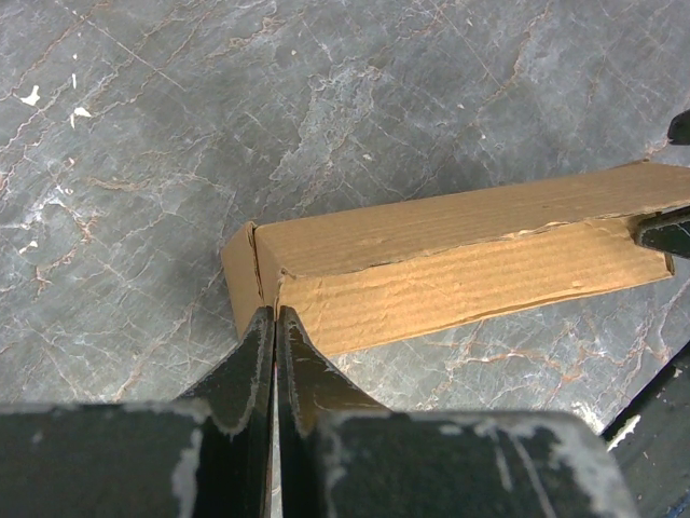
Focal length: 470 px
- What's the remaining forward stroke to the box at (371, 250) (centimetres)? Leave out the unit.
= 0.9
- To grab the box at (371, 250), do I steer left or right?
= right
